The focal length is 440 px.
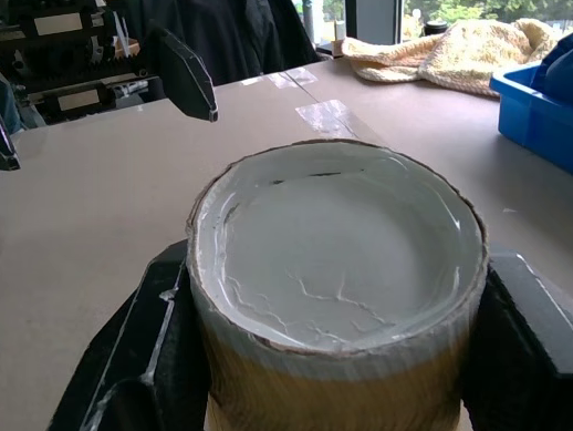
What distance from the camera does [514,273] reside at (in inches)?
2.79

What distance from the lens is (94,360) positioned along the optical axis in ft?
0.201

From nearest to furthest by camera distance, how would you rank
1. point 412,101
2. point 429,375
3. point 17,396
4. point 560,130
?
point 429,375, point 17,396, point 560,130, point 412,101

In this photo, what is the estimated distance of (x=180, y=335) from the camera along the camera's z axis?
6.7cm

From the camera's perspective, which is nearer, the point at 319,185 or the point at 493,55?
the point at 319,185

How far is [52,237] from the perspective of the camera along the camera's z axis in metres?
0.394

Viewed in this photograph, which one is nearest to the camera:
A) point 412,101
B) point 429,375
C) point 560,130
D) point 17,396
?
point 429,375

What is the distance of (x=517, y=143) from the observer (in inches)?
16.28

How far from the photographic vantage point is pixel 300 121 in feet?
1.696

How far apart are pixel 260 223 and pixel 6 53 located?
174mm

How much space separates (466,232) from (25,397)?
11.73 inches

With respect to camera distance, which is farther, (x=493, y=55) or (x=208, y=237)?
(x=493, y=55)

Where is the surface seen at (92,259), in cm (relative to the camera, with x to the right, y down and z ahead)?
(-16.2, 3.7, 36.2)

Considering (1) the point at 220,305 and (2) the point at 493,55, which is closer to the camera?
(1) the point at 220,305

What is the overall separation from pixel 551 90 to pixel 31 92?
38.2 centimetres

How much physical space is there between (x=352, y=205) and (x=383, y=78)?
52.6 centimetres

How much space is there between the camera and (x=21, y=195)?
46.0 cm

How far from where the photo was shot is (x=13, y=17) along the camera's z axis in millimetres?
177

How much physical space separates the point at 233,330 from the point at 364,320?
19mm

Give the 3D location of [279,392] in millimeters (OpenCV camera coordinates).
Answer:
(-1, 25, 63)

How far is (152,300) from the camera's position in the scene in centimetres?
6.8

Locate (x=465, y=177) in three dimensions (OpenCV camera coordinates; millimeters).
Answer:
(158, -33, 386)

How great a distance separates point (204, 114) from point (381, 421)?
0.507ft
